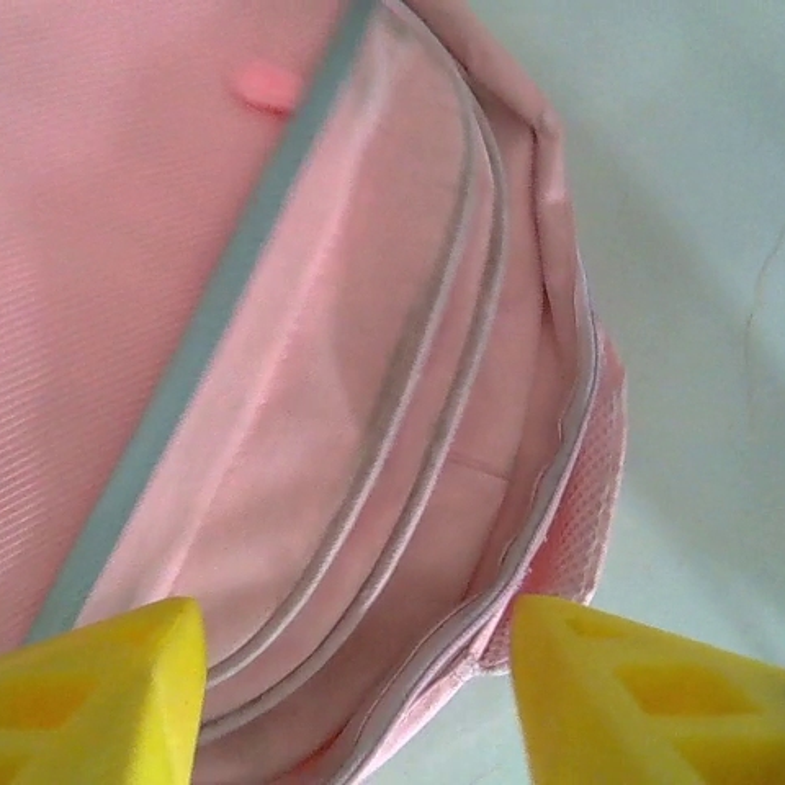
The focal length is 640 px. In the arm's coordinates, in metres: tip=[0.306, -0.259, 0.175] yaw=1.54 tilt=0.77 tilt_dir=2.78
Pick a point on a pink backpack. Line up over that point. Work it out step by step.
Pink backpack: at (205, 298)
Going straight down, the gripper lands at: (265, 595)
Error right in the image ≈ -0.020 m
Error up in the image ≈ 0.076 m
Image right, in the arm's axes = (cos(yaw), sin(yaw)) = (cos(1.54), sin(1.54)) = (0.031, 1.000)
Image up, in the arm's axes = (-sin(yaw), cos(yaw)) = (-1.000, 0.031)
Move = error right · image right + error up · image up = -0.020 · (0.031, 1.000) + 0.076 · (-1.000, 0.031) = (-0.077, -0.018) m
Target = tip + move = (0.306, -0.259) + (-0.077, -0.018) = (0.229, -0.277) m
Distance to move = √((-0.077)² + (-0.018)²) = 0.079 m
Lined up already (within 0.02 m)? 0.079 ≥ 0.02, so no
